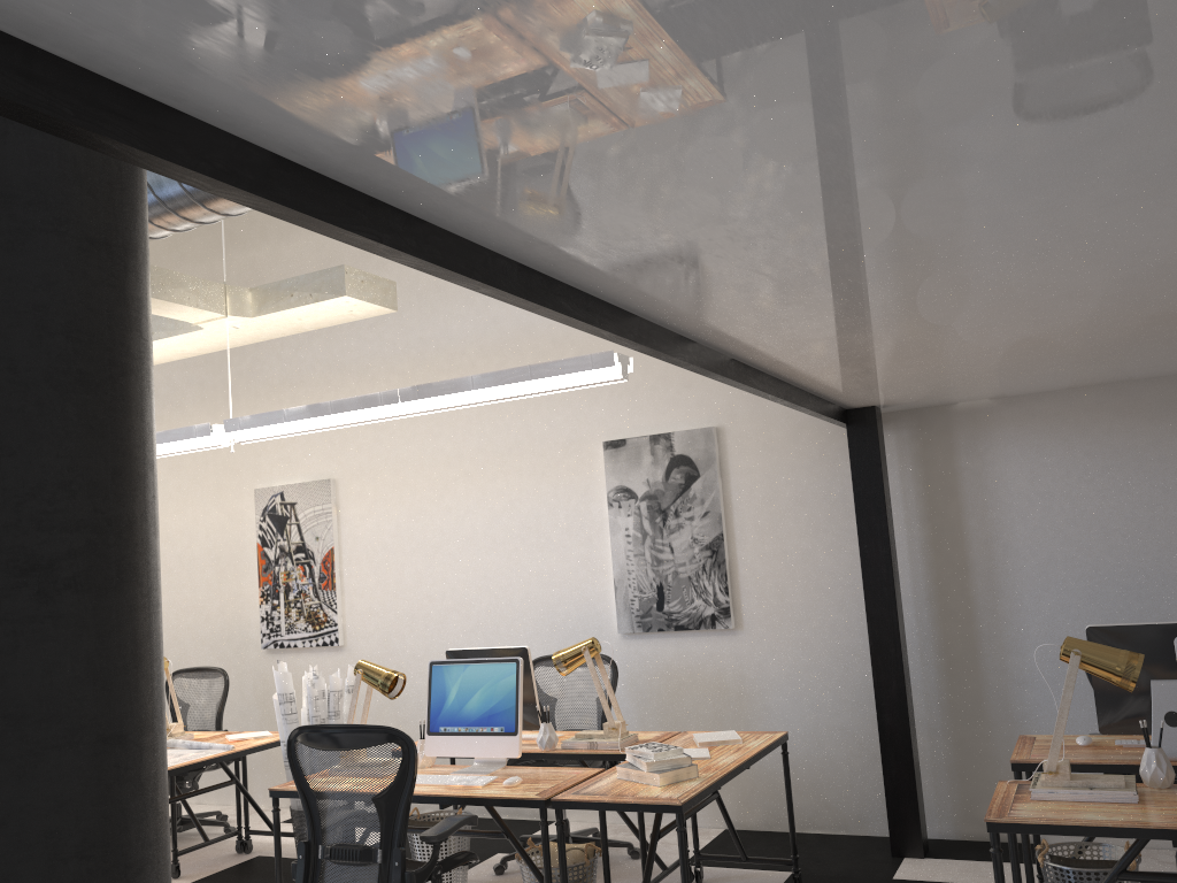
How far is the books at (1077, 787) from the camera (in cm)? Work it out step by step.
Edges: (1031, 785), (1136, 788)
Real size ≈ 33.9 cm
Size in pixels = √((1136 - 1031)² + (788 - 785)²) = 105 px
Focal length ≈ 1020 px
Depth = focal length × real size / size in pixels = 1020 × 33.9 / 105 = 329.3 cm
